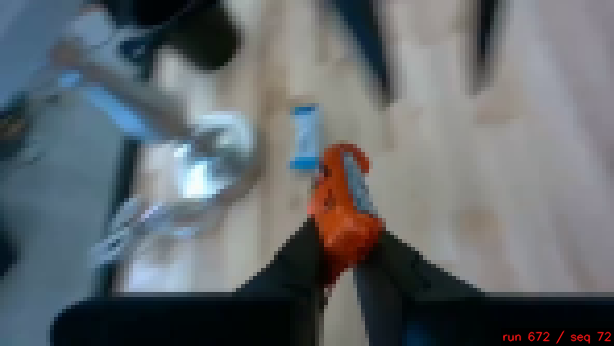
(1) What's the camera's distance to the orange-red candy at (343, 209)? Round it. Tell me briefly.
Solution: That's 8 centimeters.
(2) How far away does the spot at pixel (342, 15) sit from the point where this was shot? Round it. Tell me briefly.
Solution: Close to 12 centimeters.
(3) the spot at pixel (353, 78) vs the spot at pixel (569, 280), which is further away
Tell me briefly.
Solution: The spot at pixel (353, 78) is further.
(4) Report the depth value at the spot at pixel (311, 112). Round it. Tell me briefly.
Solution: 40 centimeters, roughly.
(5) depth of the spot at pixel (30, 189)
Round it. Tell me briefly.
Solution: I'd estimate 193 centimeters.
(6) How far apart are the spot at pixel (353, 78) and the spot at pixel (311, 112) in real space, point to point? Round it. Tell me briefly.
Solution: Somewhere around 7 centimeters.
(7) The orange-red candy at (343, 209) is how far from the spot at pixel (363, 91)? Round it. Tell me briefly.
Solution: ~34 centimeters
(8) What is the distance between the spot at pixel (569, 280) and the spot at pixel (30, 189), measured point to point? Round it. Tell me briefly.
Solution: Straight line: 259 centimeters.
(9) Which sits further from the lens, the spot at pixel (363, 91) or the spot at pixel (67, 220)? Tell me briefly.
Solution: The spot at pixel (67, 220) is deeper.
